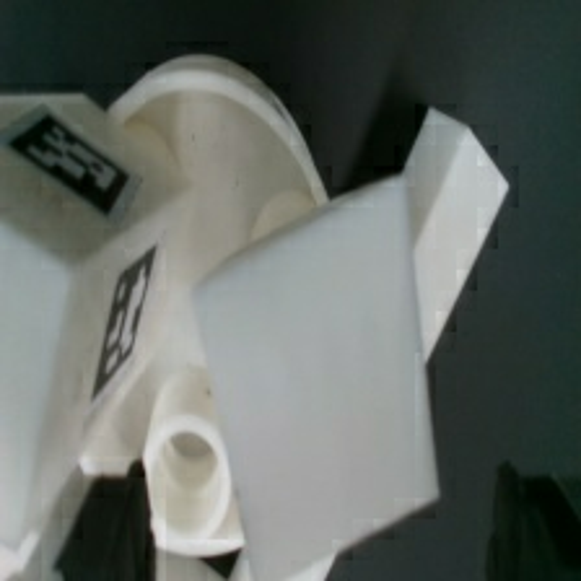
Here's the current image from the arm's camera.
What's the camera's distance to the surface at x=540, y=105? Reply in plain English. Estimated at 0.169 metres.
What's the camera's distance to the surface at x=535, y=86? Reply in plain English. Estimated at 0.167 metres.
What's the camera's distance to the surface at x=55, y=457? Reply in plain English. Estimated at 0.084 metres.
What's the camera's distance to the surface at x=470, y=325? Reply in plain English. Estimated at 0.185 metres.
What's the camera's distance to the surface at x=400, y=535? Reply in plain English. Estimated at 0.203 metres.
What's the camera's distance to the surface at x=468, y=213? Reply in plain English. Estimated at 0.141 metres.
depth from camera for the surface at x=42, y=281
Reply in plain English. Depth: 0.069 metres.
